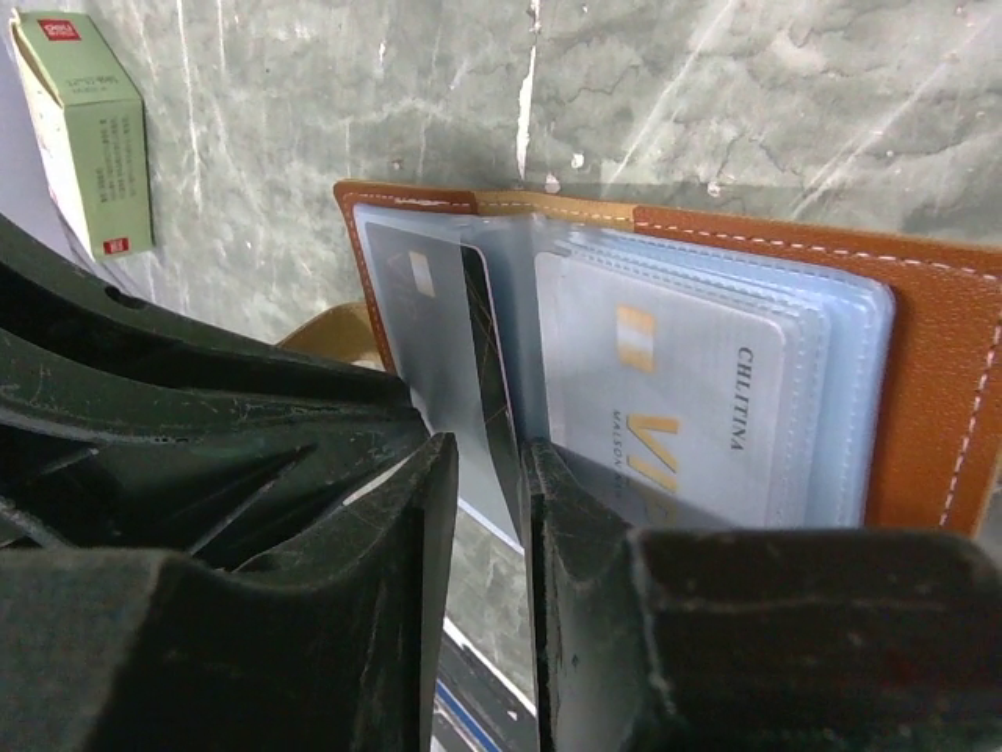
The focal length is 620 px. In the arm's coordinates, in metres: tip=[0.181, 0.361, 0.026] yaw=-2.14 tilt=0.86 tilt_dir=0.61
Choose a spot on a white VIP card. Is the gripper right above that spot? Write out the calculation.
White VIP card: at (669, 376)
Going straight down, the gripper lands at: (500, 440)
Gap right in the image ~ 0.042 m
Gap up in the image ~ 0.039 m
Image right, in the arm's axes = (cos(yaw), sin(yaw)) = (cos(-2.14), sin(-2.14)) = (-0.539, -0.842)
Image up, in the arm's axes = (-sin(yaw), cos(yaw)) = (0.842, -0.539)
Move = gap right * image right + gap up * image up = 0.042 * (-0.539, -0.842) + 0.039 * (0.842, -0.539) = (0.010, -0.056) m
Goal = tip + move = (0.181, 0.361) + (0.010, -0.056) = (0.191, 0.305) m
Length of the move = sqrt(0.010**2 + (-0.056)**2) = 0.057 m
Lined up (within 0.02 m)? 0.057 >= 0.02, so no
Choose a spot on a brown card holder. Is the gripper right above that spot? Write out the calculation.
Brown card holder: at (941, 406)
Going straight down, the gripper lands at: (500, 440)
Gap right in the image ~ 0.078 m
Gap up in the image ~ 0.049 m
Image right, in the arm's axes = (cos(yaw), sin(yaw)) = (cos(-2.14), sin(-2.14)) = (-0.539, -0.842)
Image up, in the arm's axes = (-sin(yaw), cos(yaw)) = (0.842, -0.539)
Move = gap right * image right + gap up * image up = 0.078 * (-0.539, -0.842) + 0.049 * (0.842, -0.539) = (-0.001, -0.092) m
Goal = tip + move = (0.181, 0.361) + (-0.001, -0.092) = (0.180, 0.269) m
Length of the move = sqrt((-0.001)**2 + (-0.092)**2) = 0.092 m
Lined up (within 0.02 m)? 0.092 >= 0.02, so no
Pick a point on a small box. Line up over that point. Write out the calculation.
Small box: at (85, 102)
Going straight down, the gripper lands at: (500, 440)
Gap right in the image ~ -0.246 m
Gap up in the image ~ 0.047 m
Image right, in the arm's axes = (cos(yaw), sin(yaw)) = (cos(-2.14), sin(-2.14)) = (-0.539, -0.842)
Image up, in the arm's axes = (-sin(yaw), cos(yaw)) = (0.842, -0.539)
Move = gap right * image right + gap up * image up = -0.246 * (-0.539, -0.842) + 0.047 * (0.842, -0.539) = (0.172, 0.182) m
Goal = tip + move = (0.181, 0.361) + (0.172, 0.182) = (0.353, 0.543) m
Length of the move = sqrt(0.172**2 + 0.182**2) = 0.250 m
Already lined up (within 0.02 m)? 0.250 >= 0.02, so no
